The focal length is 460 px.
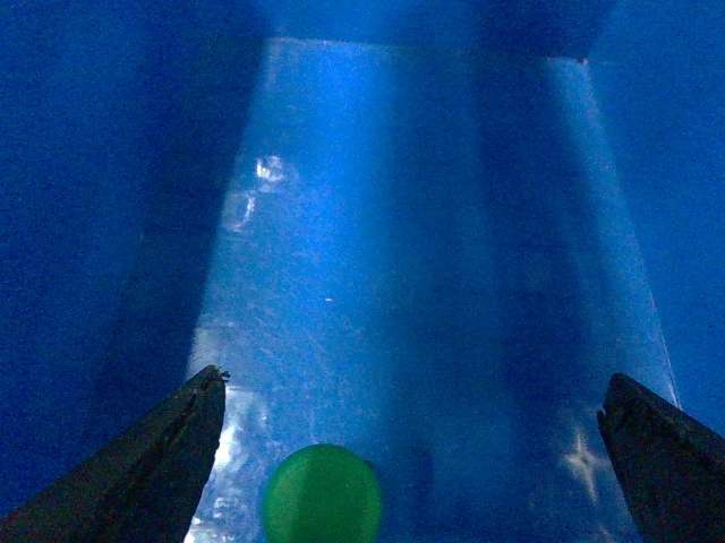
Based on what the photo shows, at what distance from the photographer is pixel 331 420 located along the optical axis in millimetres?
236

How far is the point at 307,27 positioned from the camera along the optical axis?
35.9 centimetres

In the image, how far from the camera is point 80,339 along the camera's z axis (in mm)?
222

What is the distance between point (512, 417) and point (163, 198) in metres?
0.25

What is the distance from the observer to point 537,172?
0.32 meters

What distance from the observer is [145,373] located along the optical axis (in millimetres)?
243

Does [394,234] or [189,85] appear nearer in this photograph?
[394,234]

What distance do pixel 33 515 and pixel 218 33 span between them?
0.38m

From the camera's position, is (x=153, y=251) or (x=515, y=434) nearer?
(x=515, y=434)

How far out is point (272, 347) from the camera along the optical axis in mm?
253

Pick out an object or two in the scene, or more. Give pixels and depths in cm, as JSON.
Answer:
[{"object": "blue bin", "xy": [431, 226], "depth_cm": 29.7}, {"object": "green button", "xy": [323, 493], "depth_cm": 13.8}]

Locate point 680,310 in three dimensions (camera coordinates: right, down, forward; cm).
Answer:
(17.5, 1.7, 25.6)

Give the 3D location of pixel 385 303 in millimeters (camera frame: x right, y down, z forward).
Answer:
(9, 14, 270)

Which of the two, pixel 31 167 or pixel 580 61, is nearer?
pixel 31 167

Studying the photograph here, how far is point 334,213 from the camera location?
297mm

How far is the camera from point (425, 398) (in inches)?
9.65

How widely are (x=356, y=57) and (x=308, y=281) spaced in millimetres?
201

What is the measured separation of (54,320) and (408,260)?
0.19 m
